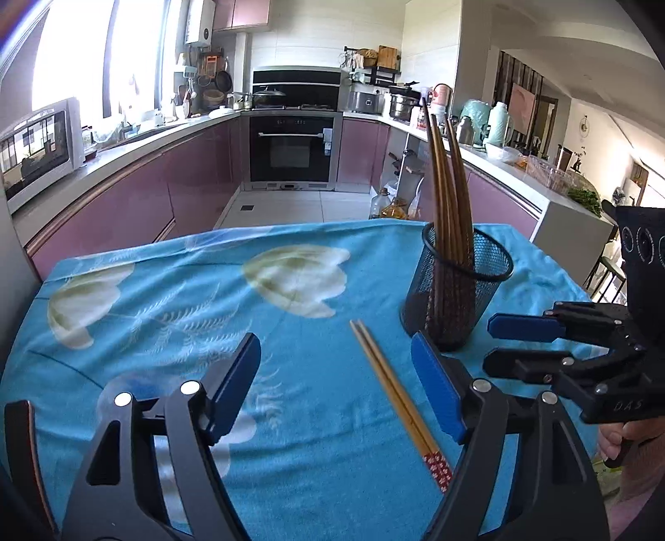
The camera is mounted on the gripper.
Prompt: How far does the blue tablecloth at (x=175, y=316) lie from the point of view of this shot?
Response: Approximately 0.7 ft

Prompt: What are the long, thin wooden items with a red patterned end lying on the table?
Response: They are a pair of chopsticks.

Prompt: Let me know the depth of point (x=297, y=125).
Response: Approximately 6.6 ft

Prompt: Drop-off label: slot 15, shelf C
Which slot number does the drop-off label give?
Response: Slot 15

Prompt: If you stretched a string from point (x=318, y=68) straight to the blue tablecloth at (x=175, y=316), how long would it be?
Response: Approximately 9.0 ft

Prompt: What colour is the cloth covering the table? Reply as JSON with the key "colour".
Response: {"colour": "blue"}

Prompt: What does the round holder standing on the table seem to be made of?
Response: Black metal mesh

